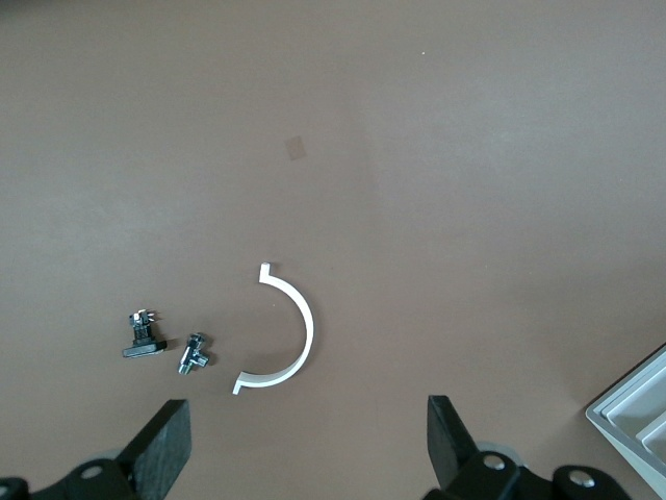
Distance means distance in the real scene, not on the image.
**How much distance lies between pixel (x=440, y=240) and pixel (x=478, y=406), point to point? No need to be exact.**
Around 25cm

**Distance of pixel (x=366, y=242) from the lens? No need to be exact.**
Around 57cm

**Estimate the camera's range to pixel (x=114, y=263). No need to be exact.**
Around 58cm

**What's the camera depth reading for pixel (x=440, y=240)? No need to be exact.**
Around 56cm

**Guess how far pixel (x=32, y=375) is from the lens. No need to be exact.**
Around 60cm

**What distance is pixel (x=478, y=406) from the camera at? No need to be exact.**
Around 58cm

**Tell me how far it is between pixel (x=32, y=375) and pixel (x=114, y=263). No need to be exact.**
Around 22cm

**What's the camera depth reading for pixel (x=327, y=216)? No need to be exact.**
Around 56cm

